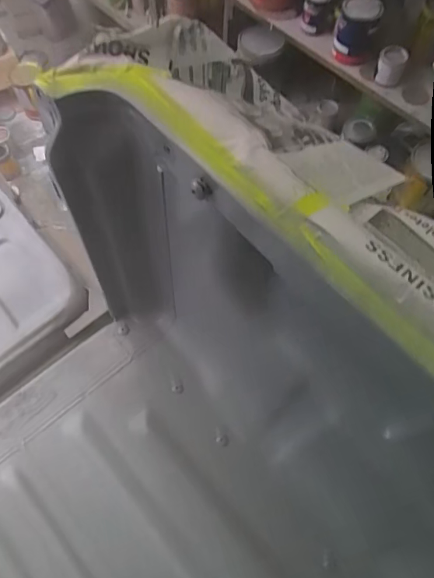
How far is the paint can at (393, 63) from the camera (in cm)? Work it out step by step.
Endpoints: (397, 45), (385, 87)
True size ≈ 11.2 cm
Apparent size = √((397 − 385)² + (87 − 45)²) = 44 px
Focal length ≈ 450 px
Distance = focal length × true size / apparent size = 450 × 11.2 / 44 = 114.5 cm
